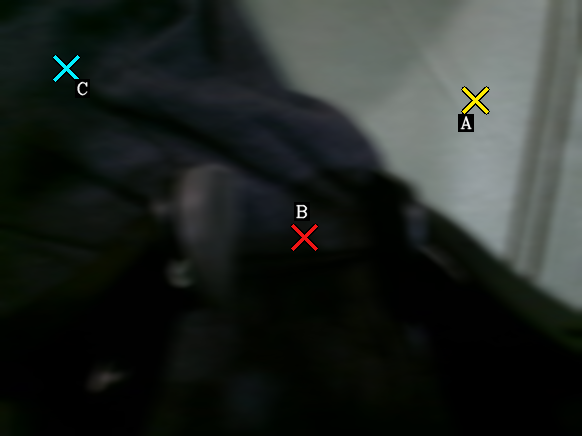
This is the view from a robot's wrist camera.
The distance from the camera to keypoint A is 4.6 in.
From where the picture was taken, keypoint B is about 4.2 in away.
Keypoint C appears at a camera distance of 4.7 in.
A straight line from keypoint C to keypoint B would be 4.0 in long.
